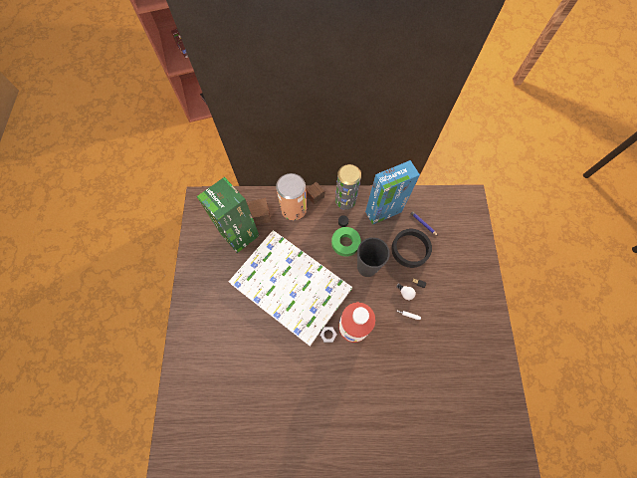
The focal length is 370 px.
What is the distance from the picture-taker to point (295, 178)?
83.6cm

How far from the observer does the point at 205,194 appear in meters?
0.738

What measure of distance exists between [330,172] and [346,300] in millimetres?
836

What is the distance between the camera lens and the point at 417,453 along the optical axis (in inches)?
29.33

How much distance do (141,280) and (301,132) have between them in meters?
0.883

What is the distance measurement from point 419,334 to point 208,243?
540 mm

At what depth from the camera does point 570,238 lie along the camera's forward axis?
159.7cm

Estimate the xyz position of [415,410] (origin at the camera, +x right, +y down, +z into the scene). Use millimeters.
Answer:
(202, 358, 774)

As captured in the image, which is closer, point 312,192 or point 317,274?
point 317,274

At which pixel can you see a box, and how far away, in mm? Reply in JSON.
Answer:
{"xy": [229, 214], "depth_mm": 736}

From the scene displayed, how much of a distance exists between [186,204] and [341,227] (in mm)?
400

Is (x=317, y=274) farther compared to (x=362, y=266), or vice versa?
(x=317, y=274)

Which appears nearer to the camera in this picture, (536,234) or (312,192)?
(312,192)

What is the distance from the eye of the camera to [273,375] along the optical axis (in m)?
0.798

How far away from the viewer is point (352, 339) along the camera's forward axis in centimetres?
77.2

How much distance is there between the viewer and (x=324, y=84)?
111.4cm

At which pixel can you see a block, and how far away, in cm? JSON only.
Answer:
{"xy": [259, 211], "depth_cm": 89.0}

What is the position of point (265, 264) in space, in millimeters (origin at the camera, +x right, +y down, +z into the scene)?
(-124, 59, 867)

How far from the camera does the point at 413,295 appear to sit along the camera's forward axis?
32.94 inches
